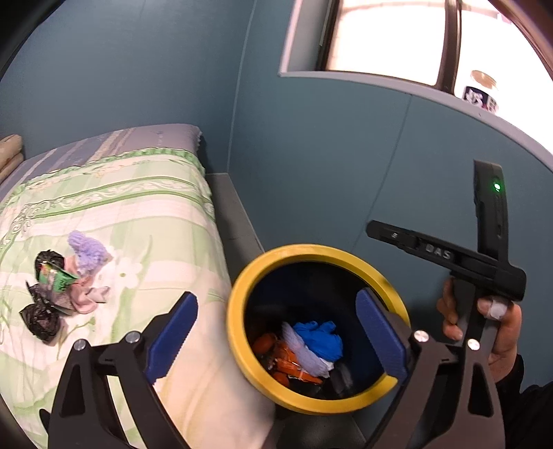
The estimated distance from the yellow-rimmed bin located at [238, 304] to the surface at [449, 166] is 39 centimetres.
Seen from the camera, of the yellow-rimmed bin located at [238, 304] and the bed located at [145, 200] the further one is the bed.
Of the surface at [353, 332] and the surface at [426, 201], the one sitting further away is the surface at [353, 332].
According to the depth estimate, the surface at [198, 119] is 141 centimetres from the camera.
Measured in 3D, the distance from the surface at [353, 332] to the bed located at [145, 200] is 53 centimetres.
